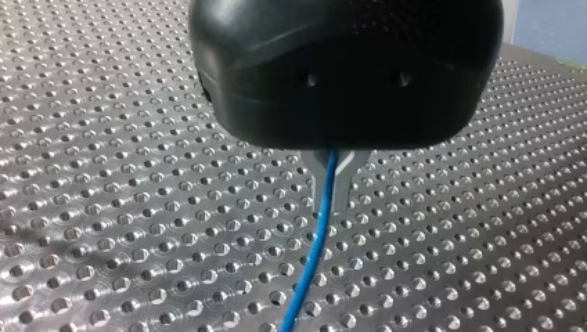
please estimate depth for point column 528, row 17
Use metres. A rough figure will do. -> I'd say 0.82 metres.
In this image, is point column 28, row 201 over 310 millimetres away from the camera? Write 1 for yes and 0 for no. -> 0
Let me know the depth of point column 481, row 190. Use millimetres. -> Approximately 346 millimetres.
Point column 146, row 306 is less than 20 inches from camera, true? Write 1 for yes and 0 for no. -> 1
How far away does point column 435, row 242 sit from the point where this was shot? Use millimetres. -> That's 291 millimetres.
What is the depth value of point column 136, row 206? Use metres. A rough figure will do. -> Depth: 0.26 metres.
